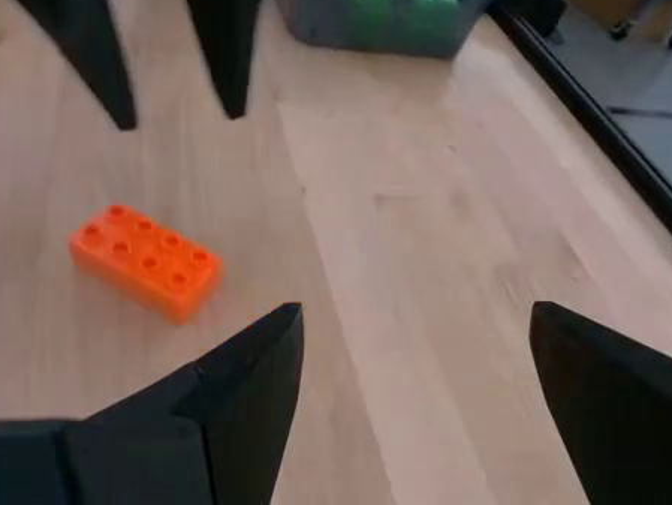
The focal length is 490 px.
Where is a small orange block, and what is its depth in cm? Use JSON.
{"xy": [162, 267], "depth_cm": 22.1}
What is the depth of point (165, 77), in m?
0.34
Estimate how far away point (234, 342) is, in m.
0.08
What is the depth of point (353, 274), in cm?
27.4
